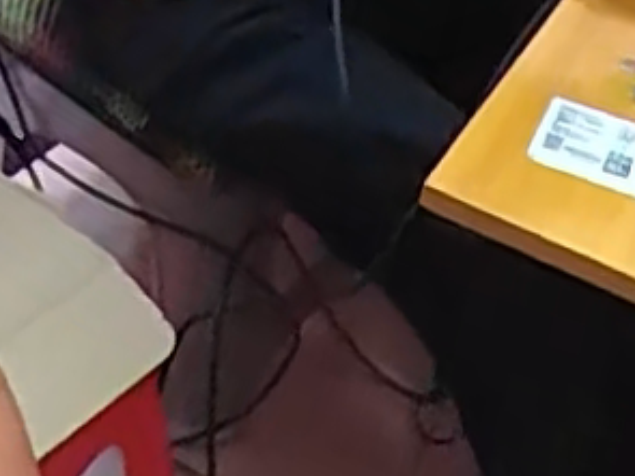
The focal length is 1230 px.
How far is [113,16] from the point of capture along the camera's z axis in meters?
0.77

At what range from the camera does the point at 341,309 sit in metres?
0.89

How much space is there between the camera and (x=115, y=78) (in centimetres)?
80.0

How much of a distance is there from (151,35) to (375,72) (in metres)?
0.14

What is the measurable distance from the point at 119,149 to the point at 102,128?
19mm

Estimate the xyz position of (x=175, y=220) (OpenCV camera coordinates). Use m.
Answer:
(-0.098, -0.013, 0.880)

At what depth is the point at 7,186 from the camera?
2.707 feet

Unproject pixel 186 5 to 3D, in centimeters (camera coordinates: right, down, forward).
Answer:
(-7.7, -13.7, 72.9)

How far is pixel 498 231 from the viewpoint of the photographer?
0.53 meters

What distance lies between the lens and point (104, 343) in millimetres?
788

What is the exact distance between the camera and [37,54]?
847 mm

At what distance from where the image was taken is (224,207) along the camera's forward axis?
0.89 meters

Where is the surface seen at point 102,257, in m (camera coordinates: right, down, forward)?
(-0.133, 0.011, 0.791)

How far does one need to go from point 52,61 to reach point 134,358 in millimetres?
209

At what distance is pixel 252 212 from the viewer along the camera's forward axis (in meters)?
0.89
